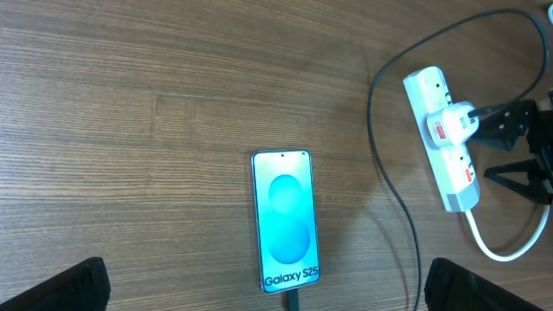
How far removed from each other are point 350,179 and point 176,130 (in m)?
0.214

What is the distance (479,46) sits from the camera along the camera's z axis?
0.555 meters

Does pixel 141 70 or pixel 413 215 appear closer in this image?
pixel 141 70

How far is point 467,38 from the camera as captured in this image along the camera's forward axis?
0.543 meters

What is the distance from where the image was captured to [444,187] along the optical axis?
46.6cm

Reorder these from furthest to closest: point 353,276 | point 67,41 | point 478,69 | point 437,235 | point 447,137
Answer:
1. point 478,69
2. point 437,235
3. point 447,137
4. point 353,276
5. point 67,41

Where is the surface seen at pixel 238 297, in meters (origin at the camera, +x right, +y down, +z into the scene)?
(-0.038, 0.142, 0.327)

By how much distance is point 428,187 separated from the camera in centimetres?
46.7

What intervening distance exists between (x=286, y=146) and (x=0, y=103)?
25.7 cm

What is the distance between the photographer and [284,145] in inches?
14.46

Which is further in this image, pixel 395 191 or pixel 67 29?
pixel 395 191

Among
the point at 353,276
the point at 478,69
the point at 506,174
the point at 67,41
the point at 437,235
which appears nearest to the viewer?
the point at 67,41

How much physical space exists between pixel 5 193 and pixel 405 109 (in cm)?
45.3

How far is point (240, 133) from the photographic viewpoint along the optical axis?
13.58 inches

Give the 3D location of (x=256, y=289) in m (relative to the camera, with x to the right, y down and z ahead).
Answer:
(-0.021, 0.138, 0.337)

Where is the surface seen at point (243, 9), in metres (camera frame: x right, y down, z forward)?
(-0.036, -0.160, 0.360)

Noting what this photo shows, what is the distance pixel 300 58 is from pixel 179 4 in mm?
144

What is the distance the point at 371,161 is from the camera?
0.424 meters

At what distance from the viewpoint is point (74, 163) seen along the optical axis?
10.79 inches

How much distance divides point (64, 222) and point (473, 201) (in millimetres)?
499

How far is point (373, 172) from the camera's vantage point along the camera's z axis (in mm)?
424

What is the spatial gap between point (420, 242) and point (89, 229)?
1.311 ft

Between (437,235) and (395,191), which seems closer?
(395,191)
